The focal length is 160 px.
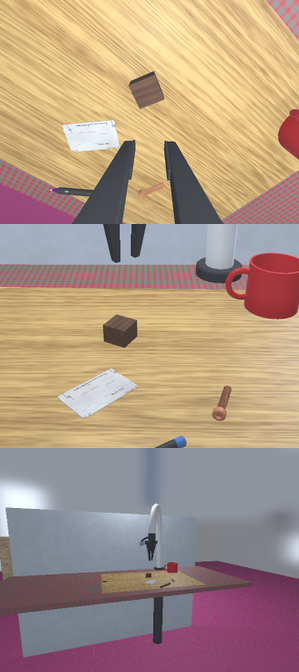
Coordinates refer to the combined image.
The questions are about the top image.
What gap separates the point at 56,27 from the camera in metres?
0.210

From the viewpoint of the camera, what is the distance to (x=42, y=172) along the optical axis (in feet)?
1.011

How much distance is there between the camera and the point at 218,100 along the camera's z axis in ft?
0.818

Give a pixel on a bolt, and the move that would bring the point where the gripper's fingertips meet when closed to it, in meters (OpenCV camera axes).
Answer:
[150, 190], offset (0.002, 0.122, 0.182)

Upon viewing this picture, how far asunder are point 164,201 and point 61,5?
0.371 meters

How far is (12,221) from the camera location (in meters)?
1.503

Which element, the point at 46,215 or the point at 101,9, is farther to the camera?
the point at 46,215

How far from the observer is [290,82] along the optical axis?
0.780ft

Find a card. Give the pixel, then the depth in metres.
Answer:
[91,136], 0.275 metres

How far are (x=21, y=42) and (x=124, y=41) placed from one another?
0.450ft

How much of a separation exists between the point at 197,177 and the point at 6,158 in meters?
0.351

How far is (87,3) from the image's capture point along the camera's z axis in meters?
0.200

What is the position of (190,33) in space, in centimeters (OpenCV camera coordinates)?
(5.3, -10.2, 21.3)

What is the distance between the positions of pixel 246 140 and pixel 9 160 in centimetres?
42.0

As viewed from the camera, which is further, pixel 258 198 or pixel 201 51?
pixel 258 198

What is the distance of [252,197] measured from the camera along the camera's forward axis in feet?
1.092

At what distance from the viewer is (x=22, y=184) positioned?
0.322m

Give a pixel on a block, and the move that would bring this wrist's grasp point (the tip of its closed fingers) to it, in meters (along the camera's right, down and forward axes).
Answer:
[146,90], offset (-0.004, -0.054, 0.086)

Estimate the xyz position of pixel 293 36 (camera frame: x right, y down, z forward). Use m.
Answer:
(0.188, -0.098, 0.214)

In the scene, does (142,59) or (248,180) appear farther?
(248,180)

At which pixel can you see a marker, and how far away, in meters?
(73, 191), 0.314 meters
